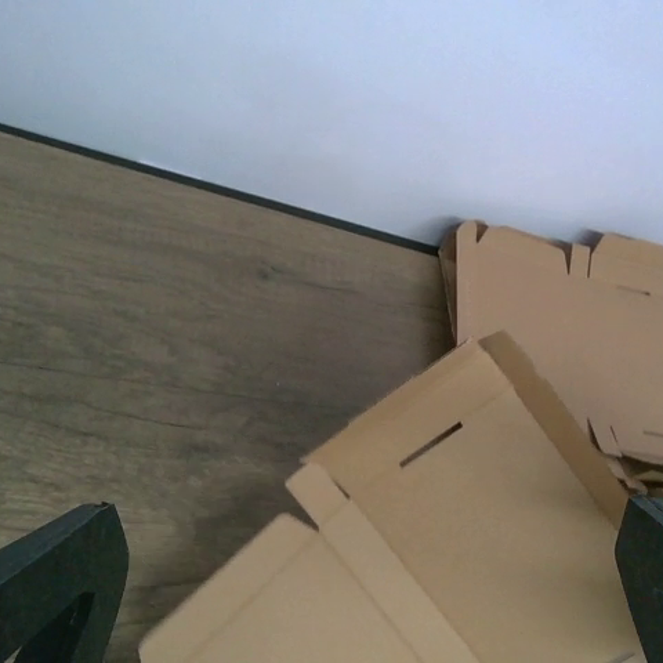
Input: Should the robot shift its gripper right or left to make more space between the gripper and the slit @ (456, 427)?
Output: left
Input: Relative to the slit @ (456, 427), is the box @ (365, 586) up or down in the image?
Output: down
